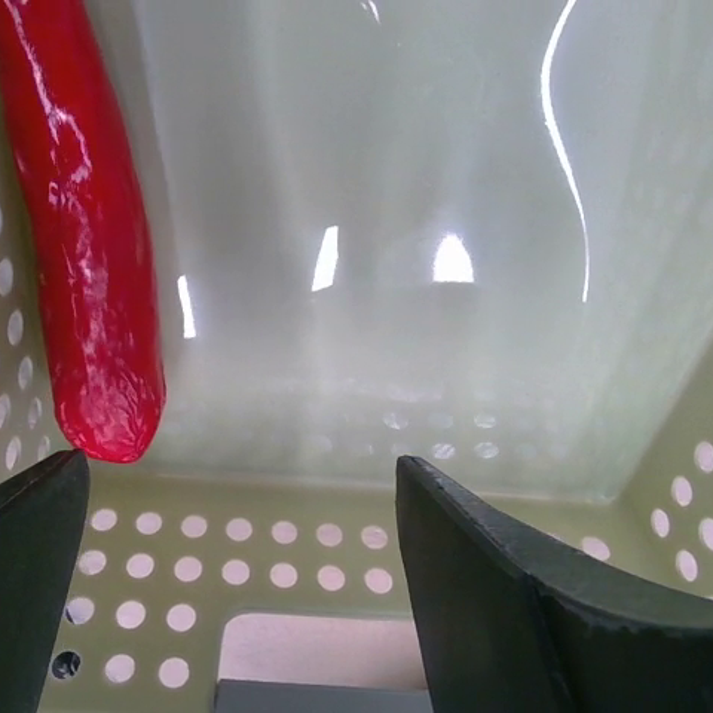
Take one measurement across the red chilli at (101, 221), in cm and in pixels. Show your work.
Physical size ≈ 2.5 cm
Edge pixels: (35, 234), (144, 213)
Size in the image = √((144 - 35)² + (234 - 213)²) = 111 px
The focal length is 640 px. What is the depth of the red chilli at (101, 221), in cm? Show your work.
Depth = focal length · physical size / size in the image = 640 · 2.5 / 111 = 14.4 cm
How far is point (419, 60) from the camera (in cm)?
14.4
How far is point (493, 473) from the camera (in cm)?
21.8
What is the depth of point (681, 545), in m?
0.192
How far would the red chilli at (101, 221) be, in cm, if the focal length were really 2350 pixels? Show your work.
Depth = focal length · physical size / size in the image = 2350 · 2.5 / 111 = 52.9 cm
